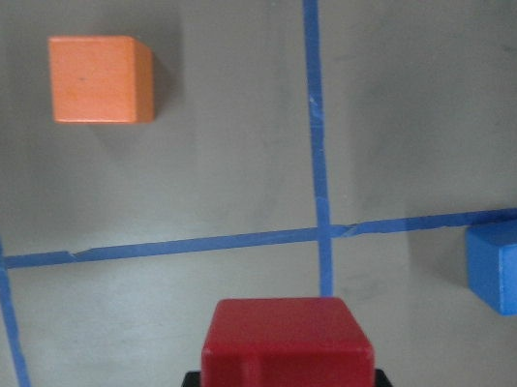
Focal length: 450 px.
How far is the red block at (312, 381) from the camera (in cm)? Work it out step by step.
Actual span ≈ 4.9 cm
Endpoints: (201, 381), (373, 381)
Apparent span = 373 − 201 = 172 px
Distance from the camera = focal length × actual span / apparent span = 450 × 4.9 / 172 = 12.8 cm
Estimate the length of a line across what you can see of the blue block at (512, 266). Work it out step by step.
Actual span ≈ 6.7 cm
Endpoints: (510, 220), (515, 314)
Apparent span = √((515 − 510)² + (314 − 220)²) = 94 px
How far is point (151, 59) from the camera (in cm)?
29.9
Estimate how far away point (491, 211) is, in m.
0.325
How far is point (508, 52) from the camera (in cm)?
29.9
